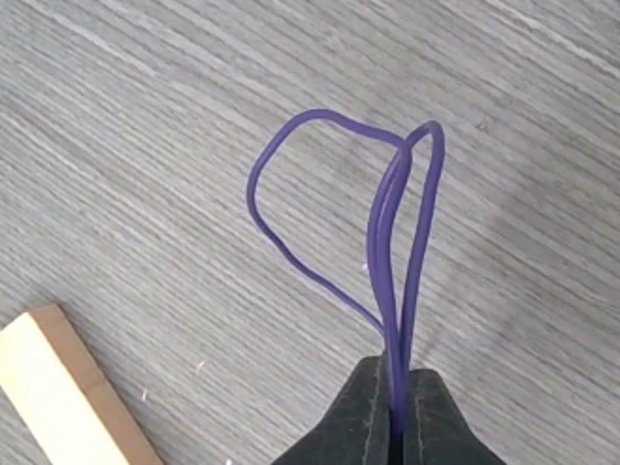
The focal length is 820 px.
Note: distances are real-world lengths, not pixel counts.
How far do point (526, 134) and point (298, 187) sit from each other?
67 millimetres

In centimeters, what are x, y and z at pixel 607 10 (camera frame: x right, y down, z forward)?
(7.7, -5.7, 20.5)

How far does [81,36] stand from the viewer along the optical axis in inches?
10.26

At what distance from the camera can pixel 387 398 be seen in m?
0.120

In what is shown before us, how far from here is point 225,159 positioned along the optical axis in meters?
0.247

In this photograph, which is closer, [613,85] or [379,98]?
[613,85]

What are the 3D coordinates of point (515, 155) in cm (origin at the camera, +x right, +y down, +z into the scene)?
(5.6, -2.1, 21.6)

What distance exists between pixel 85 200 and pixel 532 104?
0.140m

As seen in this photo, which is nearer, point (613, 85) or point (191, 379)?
point (613, 85)

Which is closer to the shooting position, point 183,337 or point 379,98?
point 379,98

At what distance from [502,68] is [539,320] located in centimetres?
6.9

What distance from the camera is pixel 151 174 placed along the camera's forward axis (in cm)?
25.6

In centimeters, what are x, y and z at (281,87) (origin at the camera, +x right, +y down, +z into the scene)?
(-0.7, -4.1, 23.9)

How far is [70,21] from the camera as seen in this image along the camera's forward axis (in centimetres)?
26.1

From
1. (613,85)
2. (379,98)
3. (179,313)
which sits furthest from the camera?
(179,313)

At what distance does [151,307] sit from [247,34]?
8.8 centimetres

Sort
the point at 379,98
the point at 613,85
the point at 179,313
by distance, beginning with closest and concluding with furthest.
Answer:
1. the point at 613,85
2. the point at 379,98
3. the point at 179,313

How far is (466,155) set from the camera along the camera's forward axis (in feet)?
0.725

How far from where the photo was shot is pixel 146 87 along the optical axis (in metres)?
0.254

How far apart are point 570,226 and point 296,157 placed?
80 mm

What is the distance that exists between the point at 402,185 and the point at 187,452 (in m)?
0.111

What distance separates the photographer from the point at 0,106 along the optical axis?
273 millimetres

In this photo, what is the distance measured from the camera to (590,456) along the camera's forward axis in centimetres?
21.6
